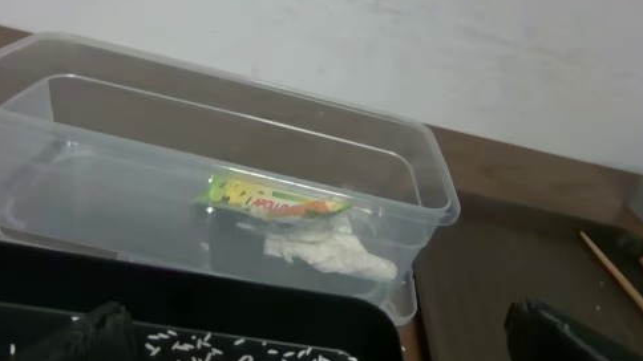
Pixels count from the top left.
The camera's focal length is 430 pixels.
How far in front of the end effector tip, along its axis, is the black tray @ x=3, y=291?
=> Approx. 118 millimeters
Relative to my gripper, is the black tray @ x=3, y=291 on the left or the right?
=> Left
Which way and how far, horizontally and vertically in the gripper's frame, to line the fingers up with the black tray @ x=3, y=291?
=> 180 millimeters to the left, then 97 millimeters down
